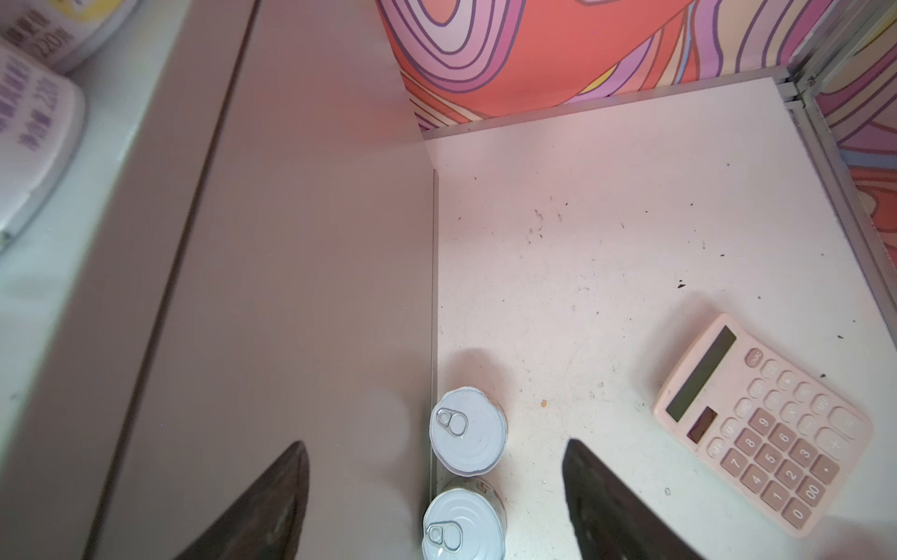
The distance from the fingertips to the can seen at (468, 424) is 9.2 inches.
The lateral offset of the calculator seen at (767, 426) from the gripper fingertips is 11.9 inches right.
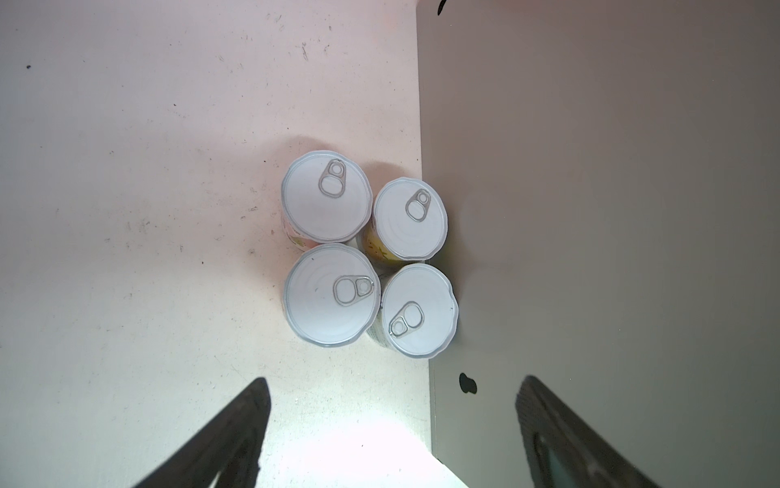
The distance from the fingertips to the lid seen at (331, 285) is 5.0 inches.
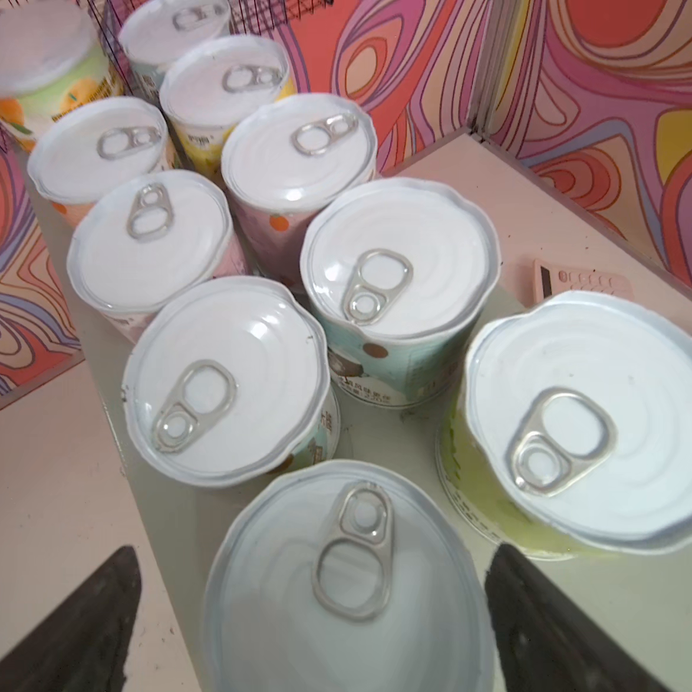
The distance from the fingertips to the can seen at (301, 151) is 6.6 inches.
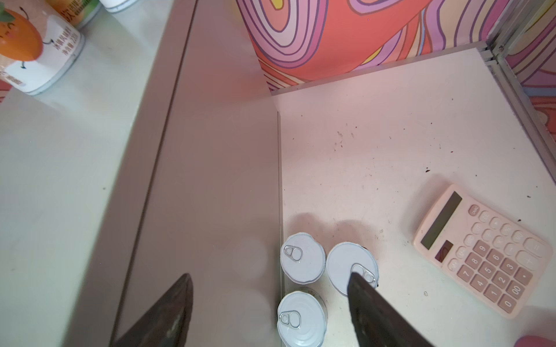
The distance from the fingertips to the pink calculator seen at (483, 249) is 14.9 inches.
